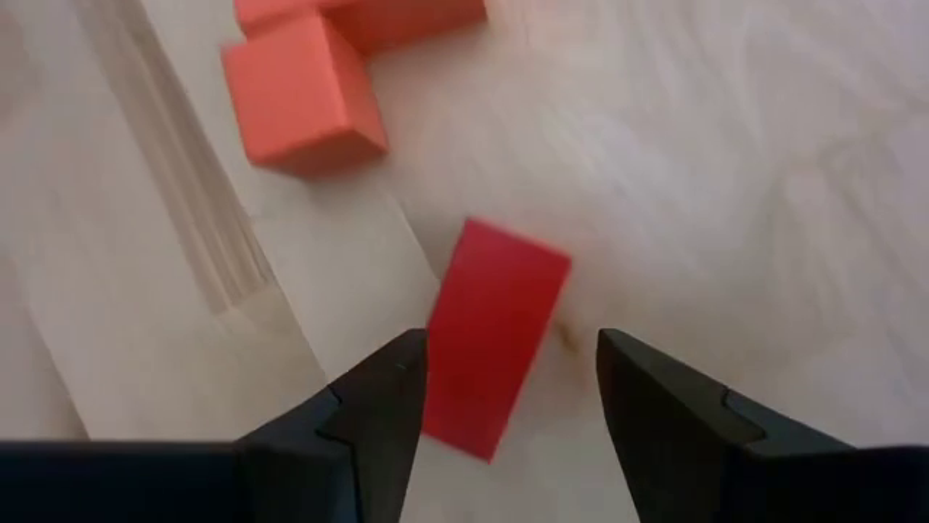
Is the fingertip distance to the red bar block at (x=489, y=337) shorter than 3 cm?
Yes.
